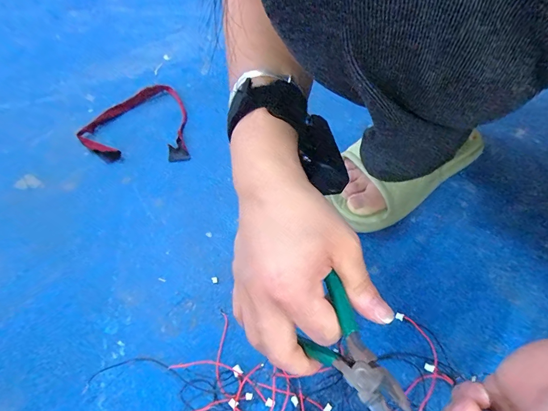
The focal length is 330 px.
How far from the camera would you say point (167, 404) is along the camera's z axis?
0.959ft

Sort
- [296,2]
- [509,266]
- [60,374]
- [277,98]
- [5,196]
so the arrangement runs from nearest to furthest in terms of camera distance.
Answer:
[277,98], [296,2], [60,374], [509,266], [5,196]

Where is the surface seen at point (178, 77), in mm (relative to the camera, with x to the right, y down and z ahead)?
(-170, -228, 595)

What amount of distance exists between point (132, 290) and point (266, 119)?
251 millimetres

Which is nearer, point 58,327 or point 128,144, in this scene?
point 58,327

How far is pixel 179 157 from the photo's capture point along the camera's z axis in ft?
1.546

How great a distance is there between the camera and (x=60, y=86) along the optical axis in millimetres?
595

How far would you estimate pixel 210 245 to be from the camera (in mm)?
391

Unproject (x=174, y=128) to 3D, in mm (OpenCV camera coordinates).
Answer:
(-152, -117, 511)

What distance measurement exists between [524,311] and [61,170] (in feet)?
1.901

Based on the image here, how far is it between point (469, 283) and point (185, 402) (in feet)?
0.995

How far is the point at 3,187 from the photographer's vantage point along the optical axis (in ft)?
1.479

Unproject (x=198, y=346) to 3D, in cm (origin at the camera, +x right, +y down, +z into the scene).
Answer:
(-7.4, 13.7, 32.5)

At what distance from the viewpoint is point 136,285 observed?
36.2cm

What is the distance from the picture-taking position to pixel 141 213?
421 millimetres

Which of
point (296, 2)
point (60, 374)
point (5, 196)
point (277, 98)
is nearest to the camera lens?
point (277, 98)

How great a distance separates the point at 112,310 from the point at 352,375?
0.873ft

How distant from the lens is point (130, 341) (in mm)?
327

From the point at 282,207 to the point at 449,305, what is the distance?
248 mm

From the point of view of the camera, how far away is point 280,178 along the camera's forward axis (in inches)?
7.81

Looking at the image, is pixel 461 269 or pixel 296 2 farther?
pixel 461 269

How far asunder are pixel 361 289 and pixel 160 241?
27.7 cm

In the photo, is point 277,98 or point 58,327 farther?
point 58,327
